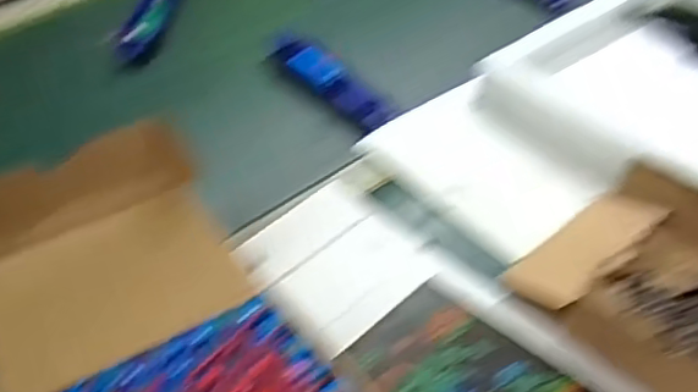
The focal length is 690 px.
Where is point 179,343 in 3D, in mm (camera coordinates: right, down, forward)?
(-95, 83, 379)

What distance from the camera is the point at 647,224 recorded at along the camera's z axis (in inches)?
19.65

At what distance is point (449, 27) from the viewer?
91.1 centimetres

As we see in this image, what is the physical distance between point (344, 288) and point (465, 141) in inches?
7.44

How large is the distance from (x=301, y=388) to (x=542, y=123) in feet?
1.11

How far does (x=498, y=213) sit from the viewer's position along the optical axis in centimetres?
54.8

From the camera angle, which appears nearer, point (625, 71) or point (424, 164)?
point (424, 164)

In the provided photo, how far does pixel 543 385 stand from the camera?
0.43m

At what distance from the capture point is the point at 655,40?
0.67 meters

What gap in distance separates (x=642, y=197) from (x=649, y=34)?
22.6cm

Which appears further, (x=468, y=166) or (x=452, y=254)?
(x=468, y=166)

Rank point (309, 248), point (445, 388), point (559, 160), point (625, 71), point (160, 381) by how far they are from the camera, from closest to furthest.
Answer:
point (160, 381), point (445, 388), point (309, 248), point (559, 160), point (625, 71)

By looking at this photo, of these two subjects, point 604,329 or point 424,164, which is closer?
point 604,329

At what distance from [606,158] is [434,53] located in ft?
1.29

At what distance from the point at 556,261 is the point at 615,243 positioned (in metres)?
0.04

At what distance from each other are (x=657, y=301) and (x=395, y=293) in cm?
17.7

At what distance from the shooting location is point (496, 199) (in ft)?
1.83

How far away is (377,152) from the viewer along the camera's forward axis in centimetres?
57.9

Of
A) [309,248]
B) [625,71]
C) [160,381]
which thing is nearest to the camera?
[160,381]

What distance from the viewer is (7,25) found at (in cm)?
66.0

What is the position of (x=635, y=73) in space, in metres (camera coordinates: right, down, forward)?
(0.258, -0.110, 0.660)

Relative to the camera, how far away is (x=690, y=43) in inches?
26.35

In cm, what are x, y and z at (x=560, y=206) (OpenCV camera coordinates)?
(16.1, 0.9, 54.5)
